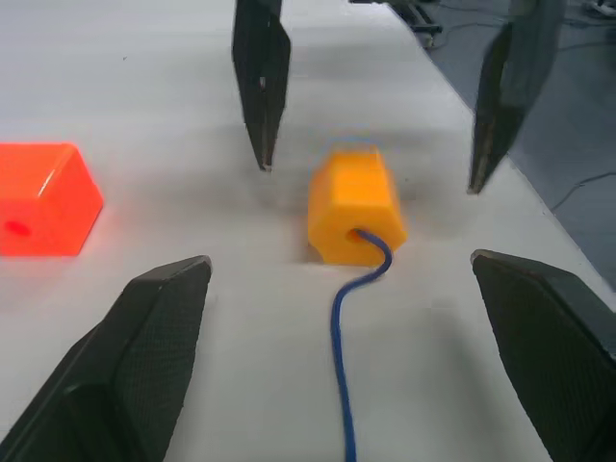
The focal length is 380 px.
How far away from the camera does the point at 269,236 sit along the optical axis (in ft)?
0.458

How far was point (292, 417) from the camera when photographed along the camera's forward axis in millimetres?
97

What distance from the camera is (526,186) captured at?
0.529 feet

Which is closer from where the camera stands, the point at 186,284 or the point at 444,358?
the point at 186,284

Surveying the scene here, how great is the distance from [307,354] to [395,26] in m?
0.280

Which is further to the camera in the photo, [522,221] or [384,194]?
[522,221]

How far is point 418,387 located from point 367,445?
0.021m

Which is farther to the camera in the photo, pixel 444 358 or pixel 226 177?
pixel 226 177

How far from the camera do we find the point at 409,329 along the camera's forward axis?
0.114 m

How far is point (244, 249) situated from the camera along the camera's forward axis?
0.443ft

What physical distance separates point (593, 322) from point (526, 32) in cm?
8.3

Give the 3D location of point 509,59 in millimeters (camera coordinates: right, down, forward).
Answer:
(57, -48, 107)

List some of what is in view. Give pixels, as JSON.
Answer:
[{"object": "blue lace", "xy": [341, 385]}]

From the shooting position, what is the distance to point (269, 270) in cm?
12.9

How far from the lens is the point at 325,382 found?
10.3cm

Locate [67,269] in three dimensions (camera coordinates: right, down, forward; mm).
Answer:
(-83, 14, 130)

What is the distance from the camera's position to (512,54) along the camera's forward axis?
106mm

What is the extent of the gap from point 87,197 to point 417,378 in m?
0.127
